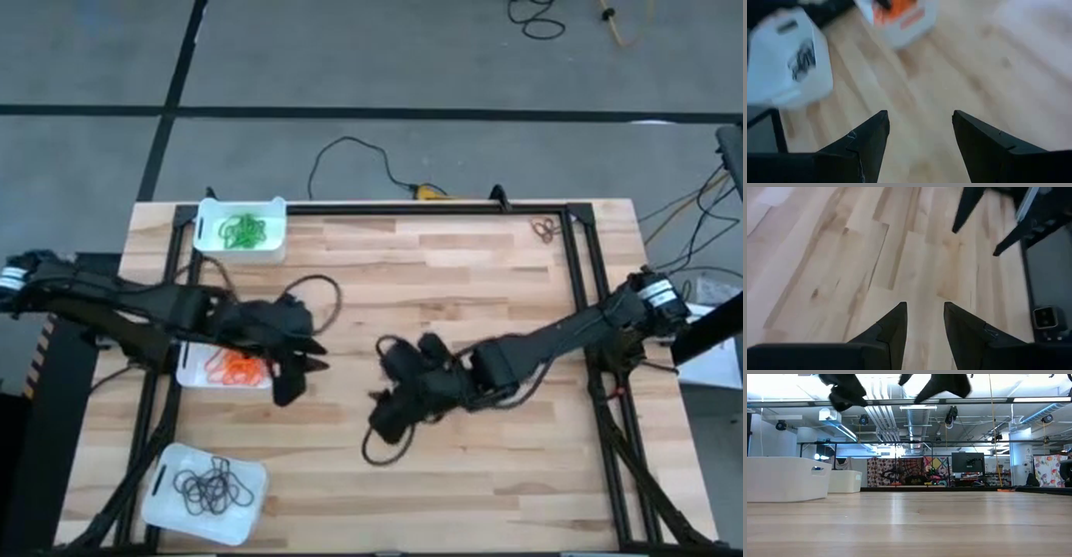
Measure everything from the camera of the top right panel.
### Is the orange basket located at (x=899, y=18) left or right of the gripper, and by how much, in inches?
From here, 1.1 in left.

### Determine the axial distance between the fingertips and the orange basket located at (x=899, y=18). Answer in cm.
Close to 22.2 cm.

